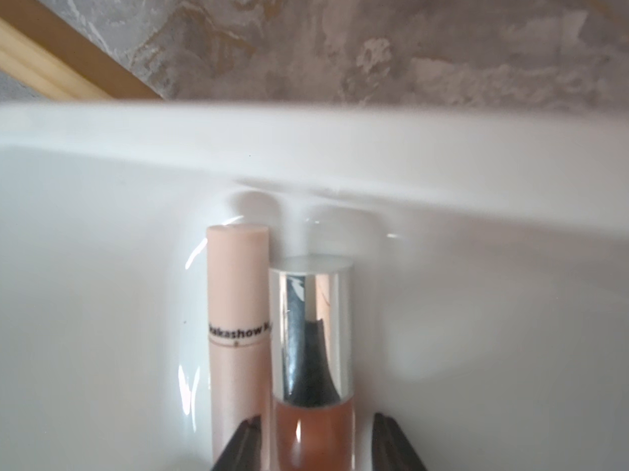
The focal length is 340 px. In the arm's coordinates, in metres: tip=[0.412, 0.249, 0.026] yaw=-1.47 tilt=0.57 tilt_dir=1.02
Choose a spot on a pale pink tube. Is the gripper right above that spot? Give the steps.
Pale pink tube: pixel (235, 325)
Going straight down, the gripper lands at: (352, 421)
Error right in the image: about -0.027 m
Error up in the image: about 0.030 m
Image right, in the arm's axes = (cos(yaw), sin(yaw)) = (cos(-1.47), sin(-1.47)) = (0.101, -0.995)
Image up, in the arm's axes = (-sin(yaw), cos(yaw)) = (0.995, 0.101)
Move = error right * image right + error up * image up = -0.027 * (0.101, -0.995) + 0.030 * (0.995, 0.101) = (0.027, 0.030) m
Goal = tip + move = (0.412, 0.249) + (0.027, 0.030) = (0.439, 0.279) m
Length of the move = sqrt(0.027^2 + 0.030^2) = 0.040 m
Lined up (within 0.02 m)? 0.040 >= 0.02, so no
